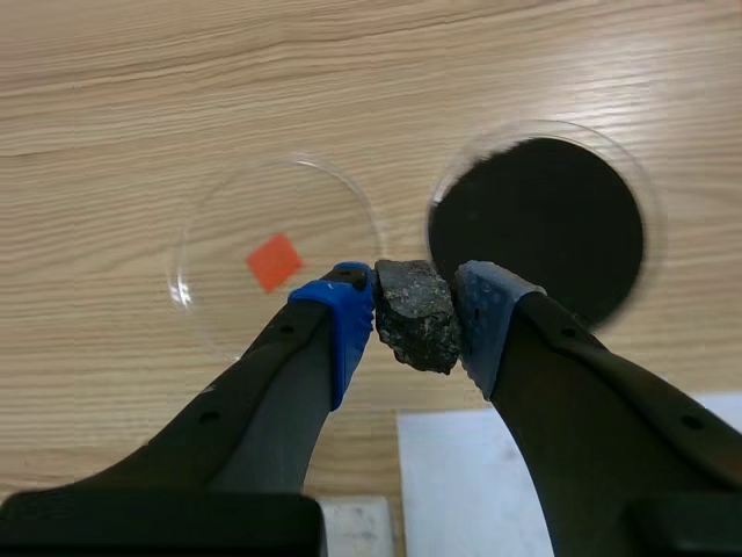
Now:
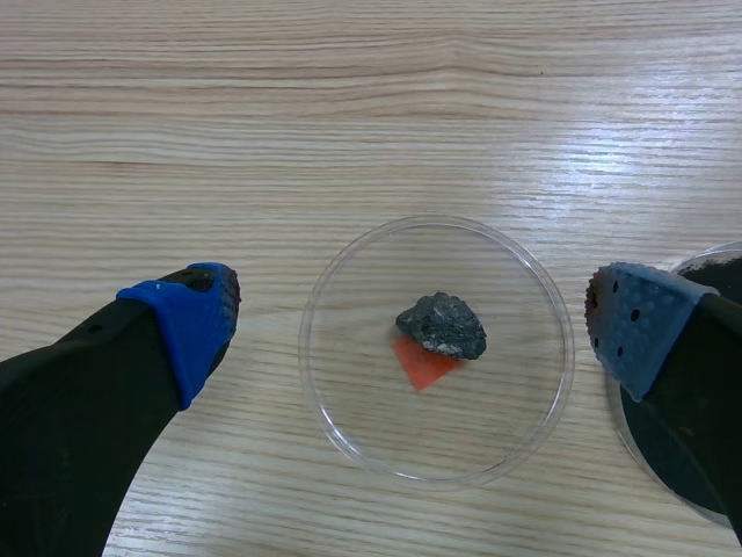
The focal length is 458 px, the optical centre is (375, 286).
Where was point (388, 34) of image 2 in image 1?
[233, 24]
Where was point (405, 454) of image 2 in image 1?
hidden
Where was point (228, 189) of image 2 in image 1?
[118, 161]
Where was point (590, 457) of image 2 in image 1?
hidden
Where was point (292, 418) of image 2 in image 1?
[185, 330]
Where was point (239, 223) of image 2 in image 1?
[129, 185]
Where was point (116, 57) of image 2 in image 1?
[14, 72]
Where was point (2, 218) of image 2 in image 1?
out of view
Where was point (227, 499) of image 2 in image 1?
[139, 407]
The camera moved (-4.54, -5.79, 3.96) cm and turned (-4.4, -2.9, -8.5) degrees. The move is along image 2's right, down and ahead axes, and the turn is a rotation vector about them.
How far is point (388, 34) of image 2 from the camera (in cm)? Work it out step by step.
In image 1: (233, 24)
Lens distortion: small
Without the rotation = (233, 24) rotated by (4.4, 2.9, 8.5) degrees = (296, -39)
Shift in x = 296 - 388 = -92 px
Pixels from centre = 296 - 375 = -79 px
Depth = (focal length · move right - pixels from centre · move ahead) / shift = (458 · (-4.54) - (-79) · 3.96) / (-92) = (-2079.32 - (-312.84)) / (-92) = -1766.48 / (-92) = 19.2 cm
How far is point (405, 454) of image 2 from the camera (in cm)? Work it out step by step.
In image 1: hidden, so can't triangulate
Estimated depth ≈ 16.5 cm
